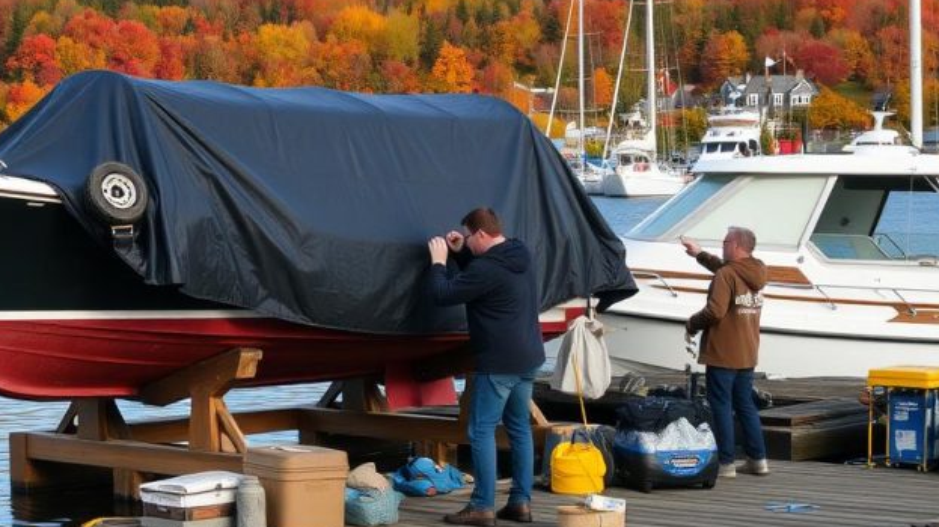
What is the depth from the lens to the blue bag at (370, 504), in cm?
1177.3
